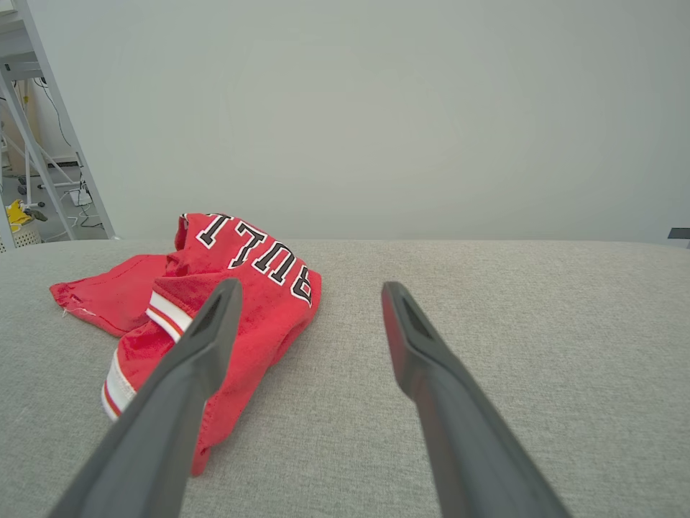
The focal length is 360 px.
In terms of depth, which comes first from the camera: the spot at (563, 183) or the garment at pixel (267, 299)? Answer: The garment at pixel (267, 299).
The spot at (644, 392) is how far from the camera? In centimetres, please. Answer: 25.6 centimetres.
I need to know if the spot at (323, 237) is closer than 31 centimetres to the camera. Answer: No.
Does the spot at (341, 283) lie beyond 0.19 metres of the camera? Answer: Yes.
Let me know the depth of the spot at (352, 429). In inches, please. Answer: 9.1 inches.
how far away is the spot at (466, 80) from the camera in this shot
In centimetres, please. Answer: 56.2 centimetres.
